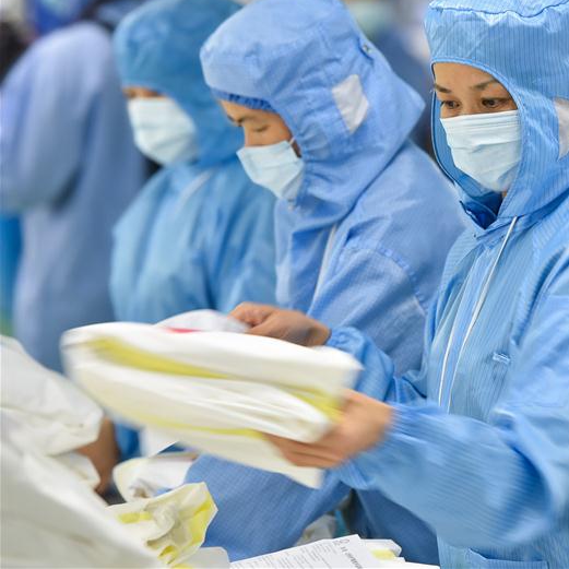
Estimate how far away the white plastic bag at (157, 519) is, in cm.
304.4
